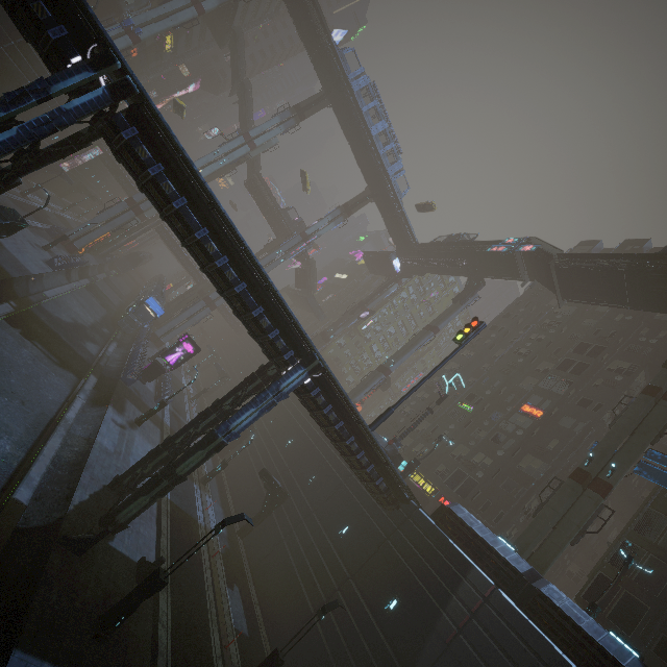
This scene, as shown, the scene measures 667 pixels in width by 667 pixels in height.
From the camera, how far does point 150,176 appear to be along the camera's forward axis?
1254 centimetres

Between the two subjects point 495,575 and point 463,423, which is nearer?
point 495,575

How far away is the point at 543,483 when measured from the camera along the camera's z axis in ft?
99.1

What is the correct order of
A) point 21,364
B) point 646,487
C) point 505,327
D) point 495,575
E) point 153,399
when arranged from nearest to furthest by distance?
point 495,575, point 21,364, point 153,399, point 646,487, point 505,327

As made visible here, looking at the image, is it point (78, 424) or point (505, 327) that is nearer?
point (78, 424)

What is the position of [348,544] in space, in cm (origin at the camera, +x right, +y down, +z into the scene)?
(102, 1420, 2244)

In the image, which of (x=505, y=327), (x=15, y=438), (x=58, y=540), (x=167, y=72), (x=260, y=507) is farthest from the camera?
(x=167, y=72)

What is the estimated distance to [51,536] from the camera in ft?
40.5

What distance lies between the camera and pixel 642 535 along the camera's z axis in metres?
23.0

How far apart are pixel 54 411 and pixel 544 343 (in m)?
47.4

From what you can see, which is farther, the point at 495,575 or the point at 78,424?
the point at 78,424

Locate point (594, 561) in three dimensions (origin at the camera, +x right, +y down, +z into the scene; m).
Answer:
(31.43, 27.42, 40.16)

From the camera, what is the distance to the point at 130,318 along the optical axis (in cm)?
4031

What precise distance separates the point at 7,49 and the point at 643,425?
182 ft

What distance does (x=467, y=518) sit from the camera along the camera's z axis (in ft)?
67.8

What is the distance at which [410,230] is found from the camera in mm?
54781

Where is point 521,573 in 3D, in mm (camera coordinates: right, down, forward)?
(9642, 12313, 17094)

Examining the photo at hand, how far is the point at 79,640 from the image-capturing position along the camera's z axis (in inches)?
410

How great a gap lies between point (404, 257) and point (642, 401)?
132 ft

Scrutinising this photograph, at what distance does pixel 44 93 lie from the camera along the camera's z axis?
427 inches

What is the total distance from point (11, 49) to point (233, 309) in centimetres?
3197

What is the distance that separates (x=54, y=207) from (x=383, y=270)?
56892 mm

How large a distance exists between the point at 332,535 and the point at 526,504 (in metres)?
18.5
